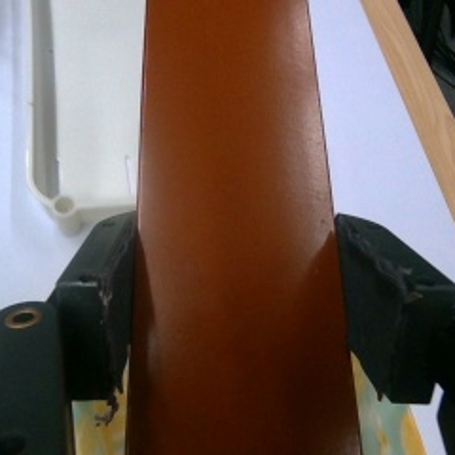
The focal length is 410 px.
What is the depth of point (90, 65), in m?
0.368
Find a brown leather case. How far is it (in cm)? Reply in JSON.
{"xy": [243, 389], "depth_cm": 8.0}
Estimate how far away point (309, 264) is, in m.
0.088
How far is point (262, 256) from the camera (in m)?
0.088
